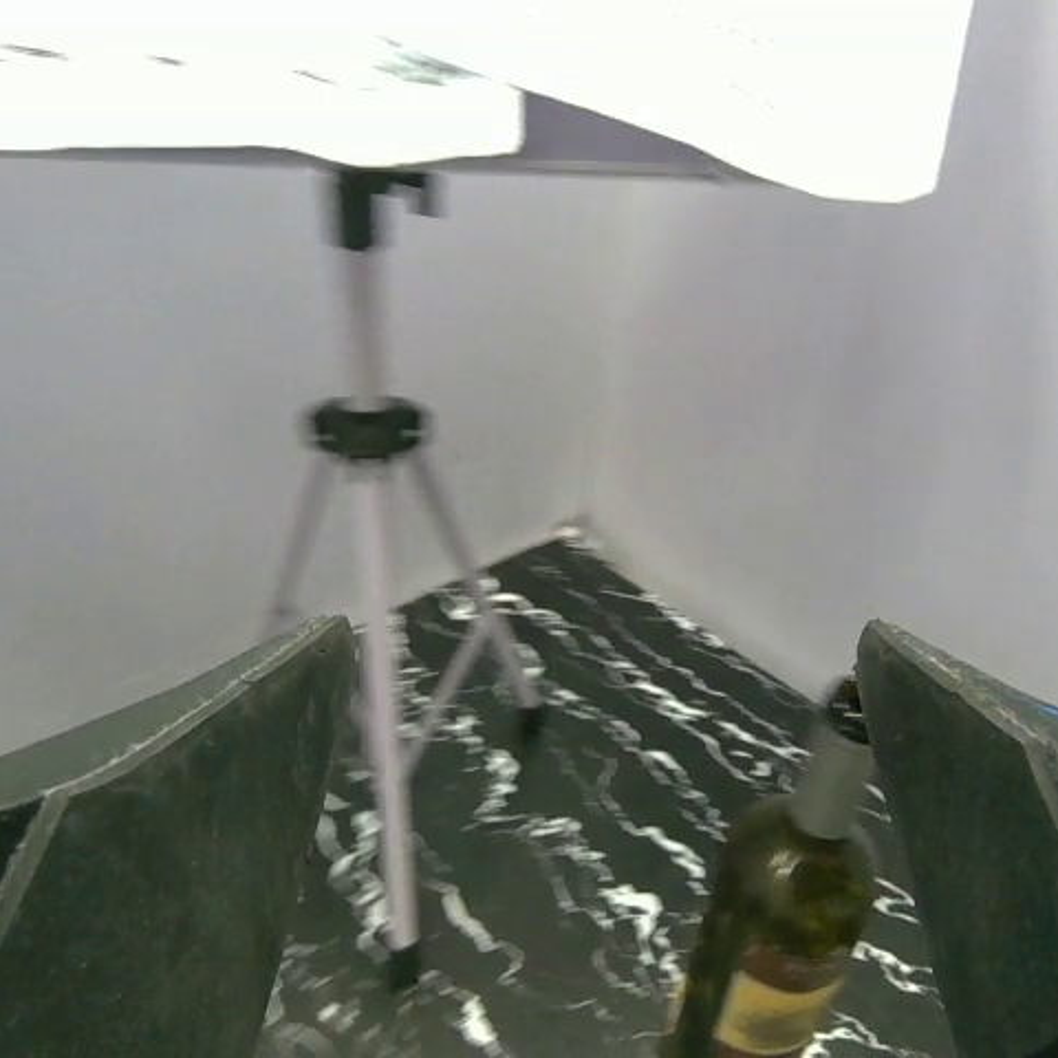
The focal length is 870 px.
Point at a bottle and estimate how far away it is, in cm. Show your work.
Location: (792, 891)
Opposite edges: (722, 857), (871, 905)
Size in pixels = sqrt((871 - 722)**2 + (905 - 857)**2) = 157 px
Physical size ~ 6.7 cm
Distance from the camera = focal length * physical size / size in pixels = 870 * 6.7 / 157 = 37.1 cm
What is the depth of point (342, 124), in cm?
28.5
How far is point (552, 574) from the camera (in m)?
0.862
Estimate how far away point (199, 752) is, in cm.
9.5
